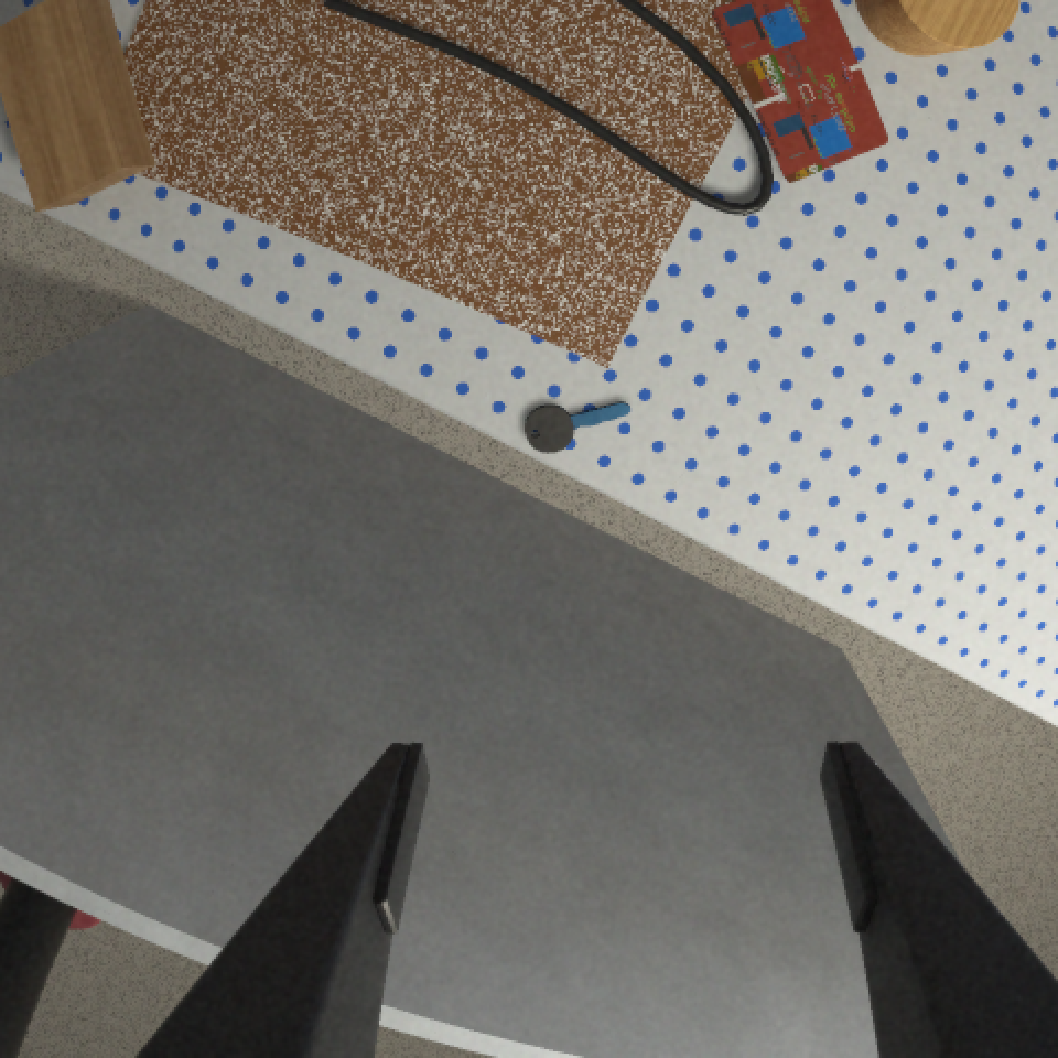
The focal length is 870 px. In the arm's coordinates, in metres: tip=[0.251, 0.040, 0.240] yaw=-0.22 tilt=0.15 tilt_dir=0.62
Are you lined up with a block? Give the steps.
Block: at (69, 100)
Spot straight below the gripper: (562, 347)
Error right in the picture ≈ -0.208 m
Error up in the picture ≈ 0.133 m
Picture right, in the arm's axes = (cos(yaw), sin(yaw)) = (cos(-0.22), sin(-0.22)) = (0.976, -0.218)
Picture up, in the arm's axes = (-sin(yaw), cos(yaw)) = (0.218, 0.976)
Move = error right × picture right + error up × picture up = -0.208 × (0.976, -0.218) + 0.133 × (0.218, 0.976) = (-0.174, 0.175) m
Goal = tip + move = (0.251, 0.040) + (-0.174, 0.175) = (0.077, 0.215) m
Length of the move = √((-0.174)² + 0.175²) = 0.247 m
Lined up (within 0.02 m)? 0.247 ≥ 0.02, so no
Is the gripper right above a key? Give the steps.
Key: at (565, 424)
Spot straight below the gripper: (562, 347)
Error right in the picture ≈ 0.000 m
Error up in the picture ≈ -0.035 m
Picture right, in the arm's axes = (cos(yaw), sin(yaw)) = (cos(-0.22), sin(-0.22)) = (0.976, -0.218)
Picture up, in the arm's axes = (-sin(yaw), cos(yaw)) = (0.218, 0.976)
Move = error right × picture right + error up × picture up = 0.000 × (0.976, -0.218) + (-0.035) × (0.218, 0.976) = (-0.008, -0.034) m
Goal = tip + move = (0.251, 0.040) + (-0.008, -0.034) = (0.243, 0.006) m
Length of the move = √((-0.008)² + (-0.034)²) = 0.035 m
Lined up (within 0.02 m)? 0.035 ≥ 0.02, so no
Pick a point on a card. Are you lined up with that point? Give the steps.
Card: at (801, 82)
Spot straight below the gripper: (562, 347)
Error right in the picture ≈ 0.106 m
Error up in the picture ≈ 0.123 m
Picture right, in the arm's axes = (cos(yaw), sin(yaw)) = (cos(-0.22), sin(-0.22)) = (0.976, -0.218)
Picture up, in the arm's axes = (-sin(yaw), cos(yaw)) = (0.218, 0.976)
Move = error right × picture right + error up × picture up = 0.106 × (0.976, -0.218) + 0.123 × (0.218, 0.976) = (0.130, 0.097) m
Goal = tip + move = (0.251, 0.040) + (0.130, 0.097) = (0.381, 0.137) m
Length of the move = √(0.130² + 0.097²) = 0.162 m
Lined up (within 0.02 m)? 0.162 ≥ 0.02, so no
